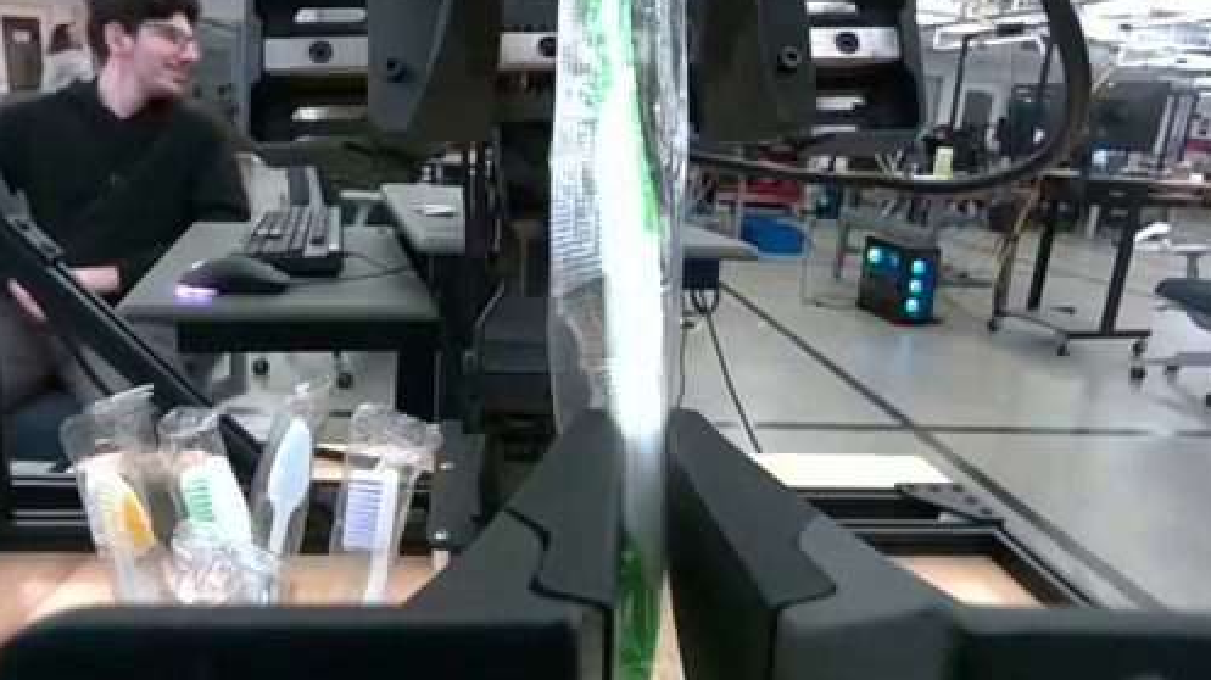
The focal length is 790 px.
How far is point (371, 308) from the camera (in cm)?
92.5
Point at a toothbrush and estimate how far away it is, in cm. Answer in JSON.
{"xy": [288, 474], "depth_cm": 28.7}
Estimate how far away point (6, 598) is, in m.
0.477
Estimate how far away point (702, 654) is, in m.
0.078
